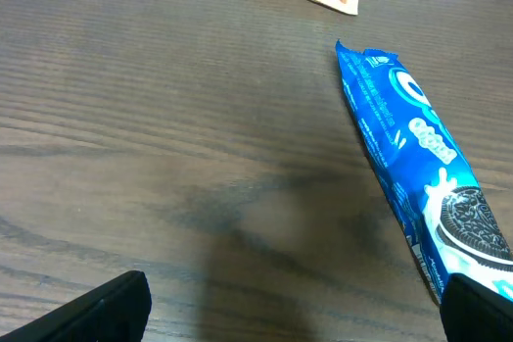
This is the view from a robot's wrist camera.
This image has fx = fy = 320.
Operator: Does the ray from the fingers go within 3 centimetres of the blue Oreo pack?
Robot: No.
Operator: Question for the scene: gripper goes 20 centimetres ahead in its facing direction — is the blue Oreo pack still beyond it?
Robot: No.
